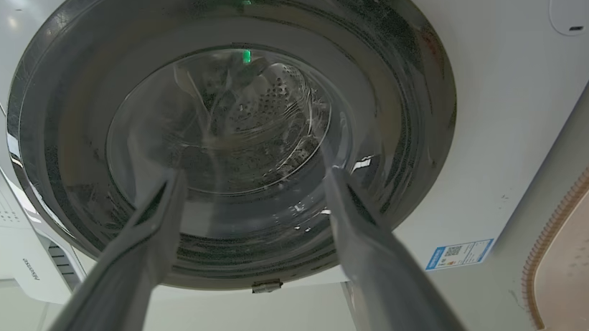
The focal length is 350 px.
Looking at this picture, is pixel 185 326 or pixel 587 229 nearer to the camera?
pixel 587 229

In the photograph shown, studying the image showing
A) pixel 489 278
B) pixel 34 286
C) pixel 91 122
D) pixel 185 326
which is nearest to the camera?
pixel 91 122

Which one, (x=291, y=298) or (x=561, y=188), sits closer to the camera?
(x=561, y=188)

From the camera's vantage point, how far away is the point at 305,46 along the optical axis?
0.35m

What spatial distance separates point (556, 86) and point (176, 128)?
487 millimetres

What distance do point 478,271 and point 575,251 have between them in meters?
0.39

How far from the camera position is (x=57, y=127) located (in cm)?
32.7

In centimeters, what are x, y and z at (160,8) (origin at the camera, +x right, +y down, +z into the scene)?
(-11.0, -12.9, 27.9)

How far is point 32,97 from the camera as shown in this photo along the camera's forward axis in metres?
0.30

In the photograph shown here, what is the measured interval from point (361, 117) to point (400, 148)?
0.209 feet

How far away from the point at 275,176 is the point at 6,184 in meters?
0.35

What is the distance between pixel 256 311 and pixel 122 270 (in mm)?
1371

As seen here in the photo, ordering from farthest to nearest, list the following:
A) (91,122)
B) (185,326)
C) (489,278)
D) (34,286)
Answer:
(185,326) > (489,278) > (34,286) > (91,122)

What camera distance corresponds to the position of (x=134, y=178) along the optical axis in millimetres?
436

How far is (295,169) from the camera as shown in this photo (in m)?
0.53

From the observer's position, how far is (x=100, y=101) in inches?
12.92

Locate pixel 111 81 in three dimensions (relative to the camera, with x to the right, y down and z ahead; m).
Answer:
(-0.173, -0.080, 0.317)

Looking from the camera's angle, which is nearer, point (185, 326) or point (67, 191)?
point (67, 191)

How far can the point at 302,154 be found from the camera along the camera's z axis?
0.51 m

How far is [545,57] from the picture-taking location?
1.486 ft

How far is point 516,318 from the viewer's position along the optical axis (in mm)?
713

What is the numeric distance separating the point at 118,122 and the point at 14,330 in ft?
4.26

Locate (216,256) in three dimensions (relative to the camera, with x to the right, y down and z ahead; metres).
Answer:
(-0.121, 0.140, 0.540)
